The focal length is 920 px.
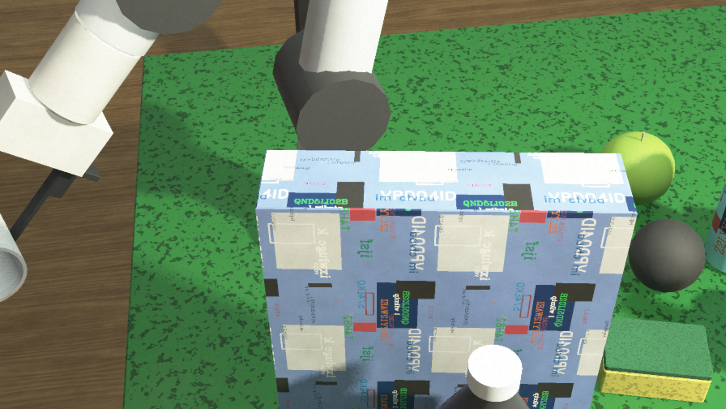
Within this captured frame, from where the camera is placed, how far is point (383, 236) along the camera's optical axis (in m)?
0.520

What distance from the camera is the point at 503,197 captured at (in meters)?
0.513

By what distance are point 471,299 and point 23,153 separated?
0.393 m

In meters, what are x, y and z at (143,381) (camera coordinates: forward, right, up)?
(0.785, -0.187, -0.150)

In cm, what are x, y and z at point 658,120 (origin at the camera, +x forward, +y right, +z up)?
(105.2, 33.6, 9.5)

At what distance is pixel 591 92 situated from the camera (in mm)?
1096

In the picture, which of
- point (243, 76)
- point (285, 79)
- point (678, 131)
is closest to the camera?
point (285, 79)

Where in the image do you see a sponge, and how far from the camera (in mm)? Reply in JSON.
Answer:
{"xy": [655, 360], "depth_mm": 748}

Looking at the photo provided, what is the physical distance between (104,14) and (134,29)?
0.025 meters

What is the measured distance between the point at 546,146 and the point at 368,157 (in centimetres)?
51.8

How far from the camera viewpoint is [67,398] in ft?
6.226

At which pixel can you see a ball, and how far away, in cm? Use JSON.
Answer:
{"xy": [667, 256], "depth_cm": 81.0}

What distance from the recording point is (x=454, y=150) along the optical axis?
1015 millimetres

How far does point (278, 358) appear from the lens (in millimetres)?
595

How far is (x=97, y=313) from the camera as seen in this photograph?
2070mm

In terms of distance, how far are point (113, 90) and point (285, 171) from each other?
259 millimetres

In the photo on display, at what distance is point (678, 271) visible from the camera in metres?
0.811

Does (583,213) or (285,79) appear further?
(285,79)

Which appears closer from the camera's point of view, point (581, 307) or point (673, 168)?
point (581, 307)
